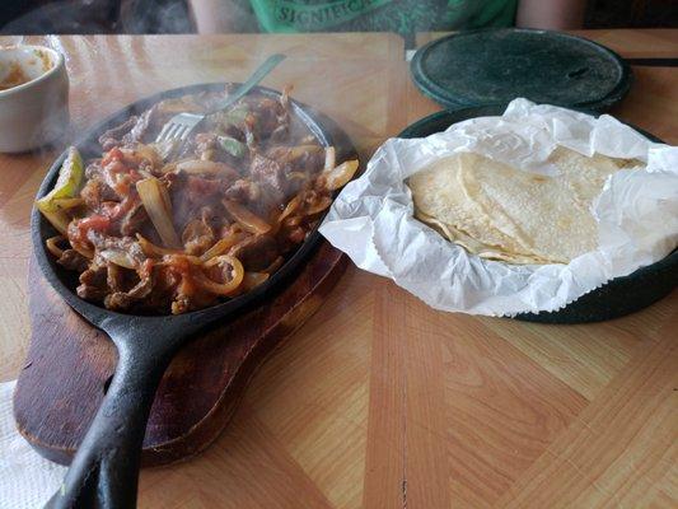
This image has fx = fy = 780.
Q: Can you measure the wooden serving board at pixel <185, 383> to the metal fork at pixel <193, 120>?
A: roughly 0.225 m
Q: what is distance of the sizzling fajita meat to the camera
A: roughly 0.491 m
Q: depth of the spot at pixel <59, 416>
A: roughly 0.402 m
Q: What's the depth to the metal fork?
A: roughly 0.564 m
